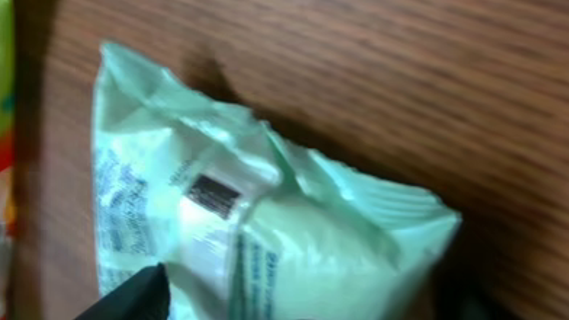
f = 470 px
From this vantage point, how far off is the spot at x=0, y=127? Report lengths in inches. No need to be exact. 6 in.
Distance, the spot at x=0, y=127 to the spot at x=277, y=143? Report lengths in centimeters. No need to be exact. 11 cm.
